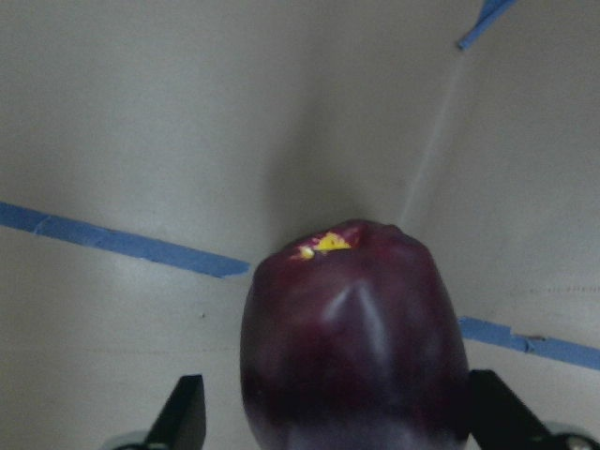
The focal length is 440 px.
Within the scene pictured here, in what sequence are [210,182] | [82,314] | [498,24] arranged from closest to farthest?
[498,24]
[210,182]
[82,314]

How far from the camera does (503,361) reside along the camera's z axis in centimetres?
18.5

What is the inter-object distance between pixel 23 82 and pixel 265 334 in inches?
4.73

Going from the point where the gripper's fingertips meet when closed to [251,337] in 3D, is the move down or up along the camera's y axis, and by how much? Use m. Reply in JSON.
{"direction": "up", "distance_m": 0.024}

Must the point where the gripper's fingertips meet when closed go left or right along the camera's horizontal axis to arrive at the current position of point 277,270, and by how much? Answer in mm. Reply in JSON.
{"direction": "left", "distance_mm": 19}

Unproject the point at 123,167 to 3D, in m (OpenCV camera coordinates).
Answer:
(-0.065, -0.021, 0.159)

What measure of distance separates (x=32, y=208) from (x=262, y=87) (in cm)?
10.1

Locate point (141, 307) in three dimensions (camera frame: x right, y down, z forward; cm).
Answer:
(-6.7, 3.4, 18.1)

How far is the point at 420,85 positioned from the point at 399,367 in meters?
0.09

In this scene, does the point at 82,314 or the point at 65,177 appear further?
the point at 82,314

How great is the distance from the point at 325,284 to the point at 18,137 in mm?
125

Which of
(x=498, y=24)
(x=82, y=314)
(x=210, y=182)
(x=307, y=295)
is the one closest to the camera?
(x=307, y=295)

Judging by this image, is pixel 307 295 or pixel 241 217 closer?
pixel 307 295

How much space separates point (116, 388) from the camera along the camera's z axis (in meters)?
0.20

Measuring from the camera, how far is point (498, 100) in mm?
146

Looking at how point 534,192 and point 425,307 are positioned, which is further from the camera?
point 534,192

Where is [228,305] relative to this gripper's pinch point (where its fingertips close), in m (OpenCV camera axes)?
(-0.042, -0.025, 0.019)

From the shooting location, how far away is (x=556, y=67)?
0.14 m

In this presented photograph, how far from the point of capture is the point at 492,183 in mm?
157

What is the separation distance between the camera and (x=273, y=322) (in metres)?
0.12

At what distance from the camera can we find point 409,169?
0.16 m

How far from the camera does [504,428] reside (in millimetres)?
119

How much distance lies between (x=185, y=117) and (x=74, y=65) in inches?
1.58

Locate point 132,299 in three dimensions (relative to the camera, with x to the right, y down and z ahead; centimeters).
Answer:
(-7.0, 3.1, 18.0)

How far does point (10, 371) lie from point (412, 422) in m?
0.18

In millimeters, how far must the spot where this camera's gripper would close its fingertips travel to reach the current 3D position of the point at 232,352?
50

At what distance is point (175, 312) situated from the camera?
181mm
